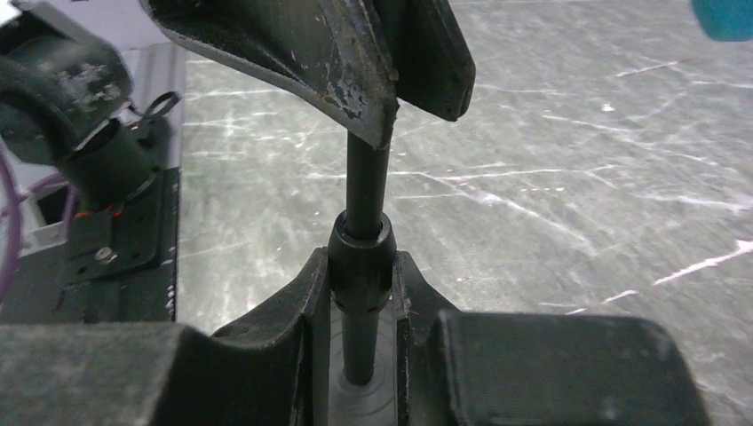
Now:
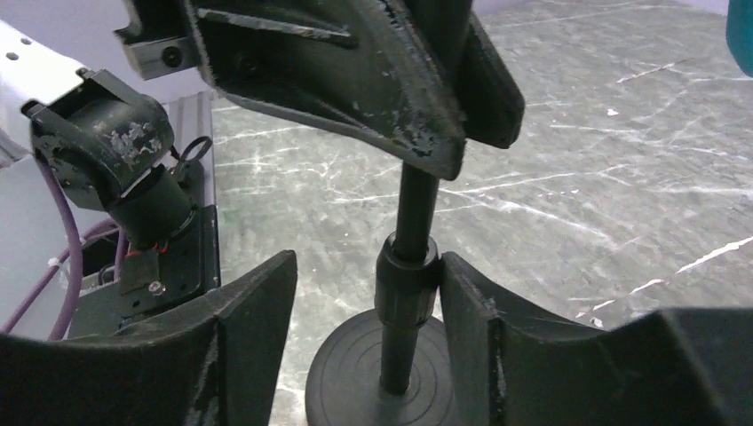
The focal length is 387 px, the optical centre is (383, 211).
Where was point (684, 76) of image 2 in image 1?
[685, 77]
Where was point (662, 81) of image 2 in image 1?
[663, 79]
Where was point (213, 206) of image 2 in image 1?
[177, 169]
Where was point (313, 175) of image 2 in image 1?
[289, 145]
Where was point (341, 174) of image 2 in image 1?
[318, 147]
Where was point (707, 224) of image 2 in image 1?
[688, 237]
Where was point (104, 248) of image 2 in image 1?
[53, 205]
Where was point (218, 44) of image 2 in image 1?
moved
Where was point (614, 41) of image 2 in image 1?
[618, 30]
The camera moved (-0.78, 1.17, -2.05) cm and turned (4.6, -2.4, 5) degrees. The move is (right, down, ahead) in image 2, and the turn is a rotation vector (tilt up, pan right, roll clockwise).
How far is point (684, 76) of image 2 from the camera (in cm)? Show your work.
Same point in image 1: (685, 77)
Lens distortion: small
Corrected for the turn = (685, 77) rotated by (-4.6, 2.4, -5) degrees = (691, 81)
Disparity in x = 691 - 684 = 7 px, too small to triangulate
Estimated depth ~ 44.0 cm
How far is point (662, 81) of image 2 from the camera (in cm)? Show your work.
Same point in image 1: (663, 79)
Lens distortion: small
Corrected for the turn = (663, 79) rotated by (-4.6, 2.4, -5) degrees = (669, 85)
Disparity in x = 669 - 662 = 7 px, too small to triangulate
Estimated depth ~ 44.1 cm
